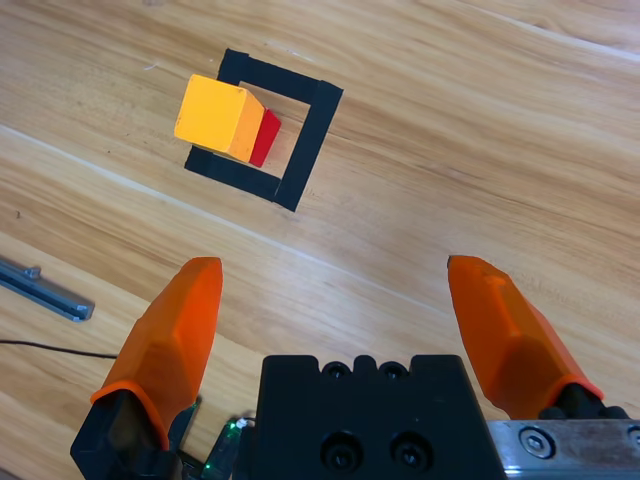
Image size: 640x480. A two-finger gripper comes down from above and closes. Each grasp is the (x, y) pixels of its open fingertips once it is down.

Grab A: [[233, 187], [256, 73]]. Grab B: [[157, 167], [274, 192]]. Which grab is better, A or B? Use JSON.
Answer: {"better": "A", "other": "slips"}

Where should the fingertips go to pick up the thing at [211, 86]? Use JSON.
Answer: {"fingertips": [[204, 186], [253, 63]]}

